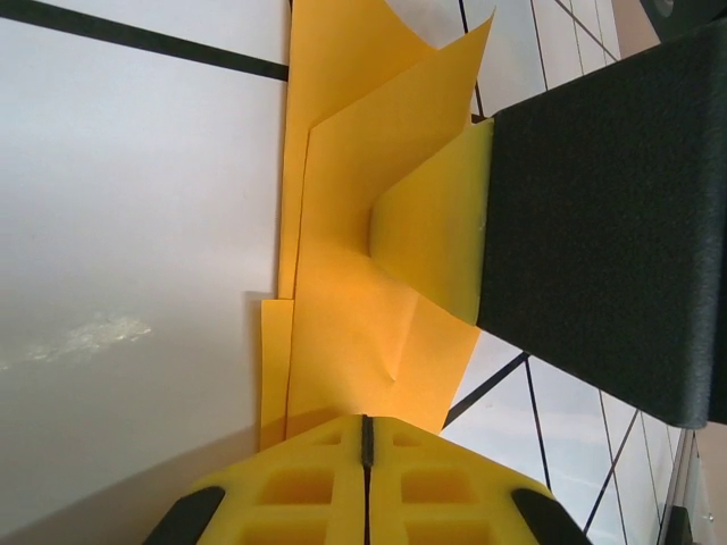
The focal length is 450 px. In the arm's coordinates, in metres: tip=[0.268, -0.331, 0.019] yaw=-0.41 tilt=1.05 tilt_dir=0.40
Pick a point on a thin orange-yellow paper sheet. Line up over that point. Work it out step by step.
Thin orange-yellow paper sheet: pixel (375, 351)
Spot straight below the gripper: (326, 433)
Offset right in the picture: about 0.014 m
Offset up in the picture: about 0.019 m
Picture right, in the arm's axes = (cos(yaw), sin(yaw)) = (cos(-0.41), sin(-0.41)) = (0.917, -0.399)
Picture up, in the arm's axes = (-sin(yaw), cos(yaw)) = (0.399, 0.917)
Move = offset right * picture right + offset up * picture up = 0.014 * (0.917, -0.399) + 0.019 * (0.399, 0.917) = (0.020, 0.012) m
Goal = tip + move = (0.268, -0.331) + (0.020, 0.012) = (0.288, -0.319) m
Distance to move = sqrt(0.020^2 + 0.012^2) = 0.023 m
Lined up already (within 0.02 m)? 0.023 >= 0.02, so no
